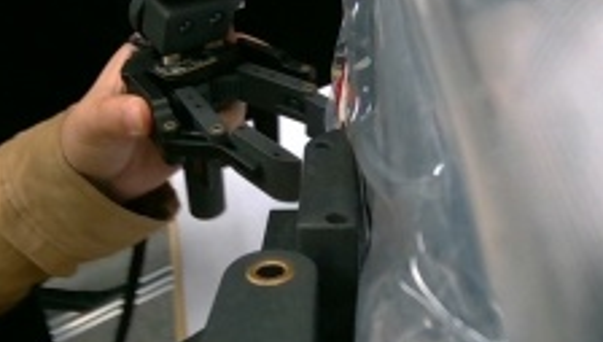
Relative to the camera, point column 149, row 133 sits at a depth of 0.304 m.
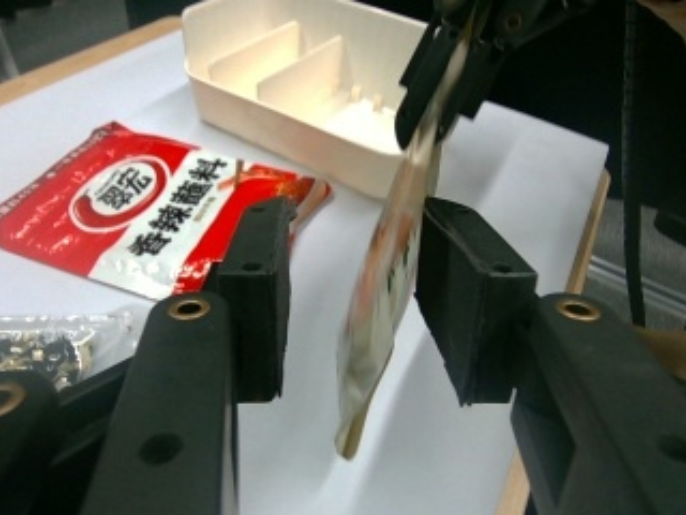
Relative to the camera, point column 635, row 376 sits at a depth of 0.062 m.
